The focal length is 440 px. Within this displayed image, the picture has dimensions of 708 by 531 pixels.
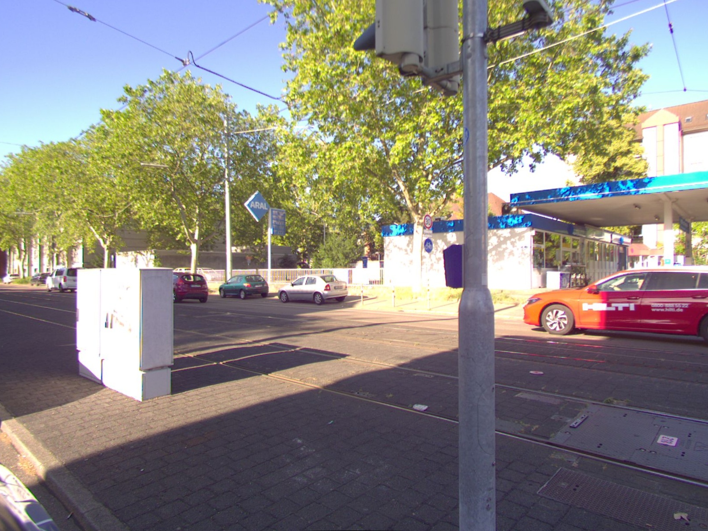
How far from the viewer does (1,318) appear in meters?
14.2

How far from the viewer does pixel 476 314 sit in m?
15.9

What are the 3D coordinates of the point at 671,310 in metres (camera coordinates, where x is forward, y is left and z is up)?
(8.10, -5.86, -0.81)

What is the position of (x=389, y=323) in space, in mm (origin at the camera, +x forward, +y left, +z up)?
(11870, -953, -1515)

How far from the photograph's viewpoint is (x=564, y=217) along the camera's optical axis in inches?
1102

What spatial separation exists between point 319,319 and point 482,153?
436 inches

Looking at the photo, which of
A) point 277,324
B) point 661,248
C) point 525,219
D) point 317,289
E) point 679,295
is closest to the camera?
point 679,295

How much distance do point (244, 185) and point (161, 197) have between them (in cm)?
739

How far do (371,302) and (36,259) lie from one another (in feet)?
264

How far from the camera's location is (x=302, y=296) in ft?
72.2

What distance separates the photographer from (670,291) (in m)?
8.24

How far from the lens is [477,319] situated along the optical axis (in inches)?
568

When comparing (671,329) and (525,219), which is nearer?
(671,329)

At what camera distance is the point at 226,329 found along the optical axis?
10.7m

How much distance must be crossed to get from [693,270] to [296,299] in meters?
17.0

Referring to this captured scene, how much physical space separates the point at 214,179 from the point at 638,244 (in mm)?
50478

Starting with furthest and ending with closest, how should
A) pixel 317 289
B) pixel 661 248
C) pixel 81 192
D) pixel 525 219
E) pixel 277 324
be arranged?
1. pixel 661 248
2. pixel 81 192
3. pixel 525 219
4. pixel 317 289
5. pixel 277 324

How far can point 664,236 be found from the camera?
160ft

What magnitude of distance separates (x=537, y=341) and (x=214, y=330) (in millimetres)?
7092

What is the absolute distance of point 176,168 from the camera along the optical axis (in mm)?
31181

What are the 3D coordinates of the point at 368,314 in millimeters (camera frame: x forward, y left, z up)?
(15404, -513, -1681)

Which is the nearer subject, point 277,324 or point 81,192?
point 277,324

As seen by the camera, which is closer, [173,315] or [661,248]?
[173,315]
